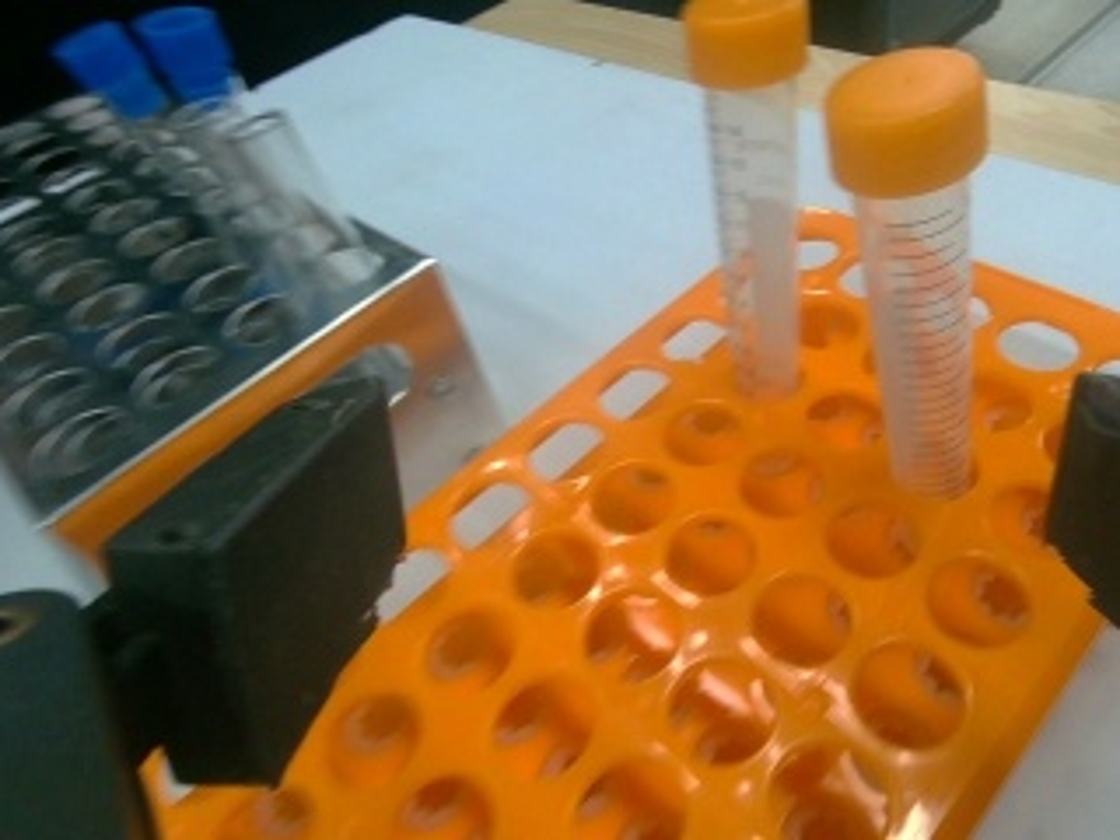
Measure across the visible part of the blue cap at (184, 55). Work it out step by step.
Real size ~ 1.5 cm
Endpoints: (160, 66), (221, 39)
Size in the image = sqrt((221 - 160)**2 + (66 - 39)**2) = 67 px
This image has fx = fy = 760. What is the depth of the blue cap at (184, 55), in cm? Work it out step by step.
Depth = focal length * real size / size in the image = 760 * 1.5 / 67 = 17.0 cm
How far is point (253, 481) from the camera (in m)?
0.07
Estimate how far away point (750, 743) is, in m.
0.13
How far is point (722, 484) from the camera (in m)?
0.16
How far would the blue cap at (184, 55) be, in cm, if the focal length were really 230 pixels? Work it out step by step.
Depth = focal length * real size / size in the image = 230 * 1.5 / 67 = 5.1 cm
